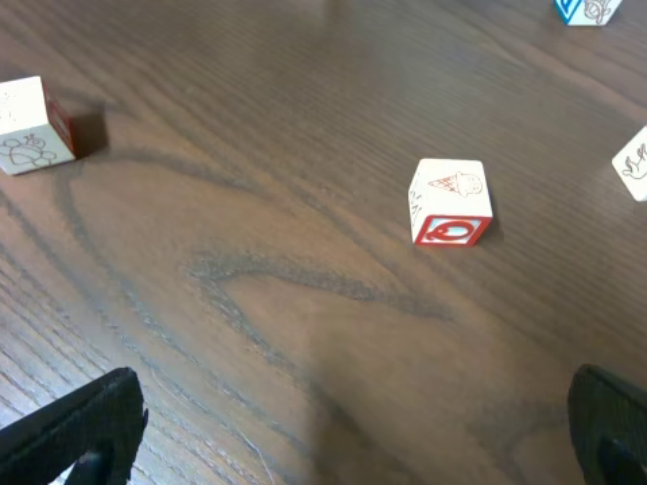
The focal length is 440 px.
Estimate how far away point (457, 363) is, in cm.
18.7
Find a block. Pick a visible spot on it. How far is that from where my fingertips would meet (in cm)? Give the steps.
Where the fingertips would meet: at (348, 401), depth ≈ 9.5 cm
Block: at (19, 119), depth ≈ 19.1 cm
Forward = object depth − fingertip depth = 19.1 − 9.5 = 9.6 cm
Right of the fingertips ≈ -14.5 cm
Down from the fingertips ≈ -8.9 cm
Distance = √(forward² + right² + down²) = √(9.6² + (-14.5)² + (-8.9)²) = 19.5 cm
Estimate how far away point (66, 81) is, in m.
0.240
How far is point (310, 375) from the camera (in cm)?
18.0
